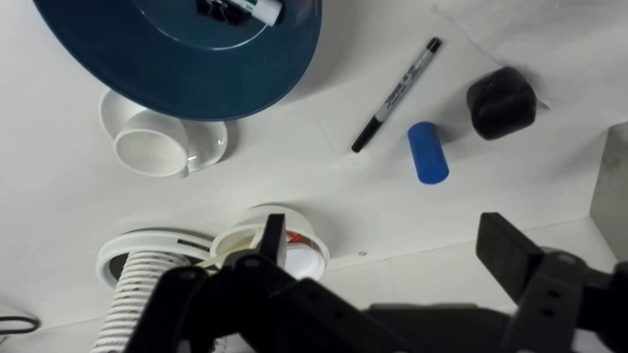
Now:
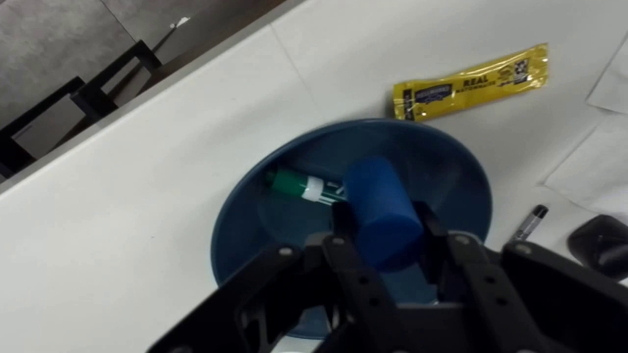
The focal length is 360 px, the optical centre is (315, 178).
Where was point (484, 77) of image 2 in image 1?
out of view
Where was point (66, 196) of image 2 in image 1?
out of view
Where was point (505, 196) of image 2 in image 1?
[395, 18]
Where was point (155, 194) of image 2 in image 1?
out of view
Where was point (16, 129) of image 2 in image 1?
out of view
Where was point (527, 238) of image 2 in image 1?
[422, 79]
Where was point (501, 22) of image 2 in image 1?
out of view
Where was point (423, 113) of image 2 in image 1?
out of view
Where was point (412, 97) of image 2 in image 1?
out of view
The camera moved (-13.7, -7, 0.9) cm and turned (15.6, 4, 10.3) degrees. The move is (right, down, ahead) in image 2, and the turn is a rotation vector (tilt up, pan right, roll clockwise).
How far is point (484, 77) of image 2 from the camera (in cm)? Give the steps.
Same point in image 1: out of view, so can't triangulate
Depth: about 24.3 cm
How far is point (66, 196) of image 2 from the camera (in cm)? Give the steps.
Same point in image 1: out of view, so can't triangulate
Depth: about 24.7 cm
